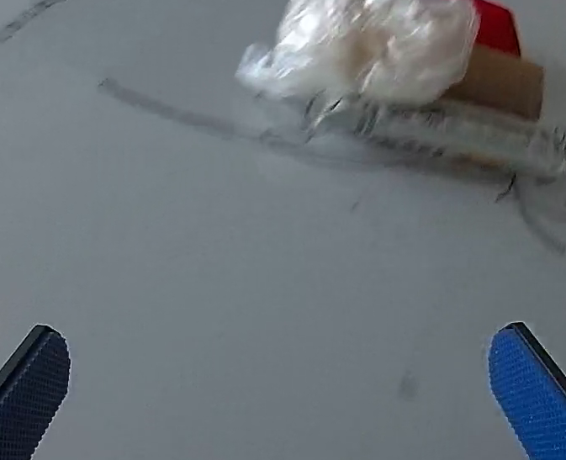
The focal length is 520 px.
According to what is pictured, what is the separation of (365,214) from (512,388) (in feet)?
0.460

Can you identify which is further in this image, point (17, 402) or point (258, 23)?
point (258, 23)

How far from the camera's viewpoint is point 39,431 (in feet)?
0.298

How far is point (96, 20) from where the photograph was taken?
297mm

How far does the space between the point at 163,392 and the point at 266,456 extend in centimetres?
4.2

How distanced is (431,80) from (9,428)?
19.9 centimetres

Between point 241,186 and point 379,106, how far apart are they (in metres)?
0.072

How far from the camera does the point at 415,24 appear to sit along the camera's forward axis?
0.203 metres

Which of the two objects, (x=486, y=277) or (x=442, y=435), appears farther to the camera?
(x=486, y=277)

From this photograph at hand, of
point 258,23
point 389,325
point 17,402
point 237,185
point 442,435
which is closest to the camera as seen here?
point 17,402

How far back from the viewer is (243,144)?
248mm

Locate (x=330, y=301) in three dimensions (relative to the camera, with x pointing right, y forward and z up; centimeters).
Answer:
(1.9, 20.5, -2.8)

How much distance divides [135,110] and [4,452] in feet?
0.672

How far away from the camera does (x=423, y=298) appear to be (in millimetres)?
210

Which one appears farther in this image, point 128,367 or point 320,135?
point 320,135

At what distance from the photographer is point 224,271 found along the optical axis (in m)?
0.206

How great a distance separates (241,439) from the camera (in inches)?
6.60

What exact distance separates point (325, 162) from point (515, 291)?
0.356 ft

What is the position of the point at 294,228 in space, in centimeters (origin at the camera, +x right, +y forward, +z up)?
(0.5, 22.3, 0.1)

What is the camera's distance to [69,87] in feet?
0.846

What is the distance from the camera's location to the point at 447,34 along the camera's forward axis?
0.661ft

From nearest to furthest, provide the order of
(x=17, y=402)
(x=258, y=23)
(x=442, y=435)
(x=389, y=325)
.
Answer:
(x=17, y=402) → (x=442, y=435) → (x=389, y=325) → (x=258, y=23)

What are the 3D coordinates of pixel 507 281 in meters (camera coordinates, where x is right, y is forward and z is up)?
(0.102, 0.221, -0.024)
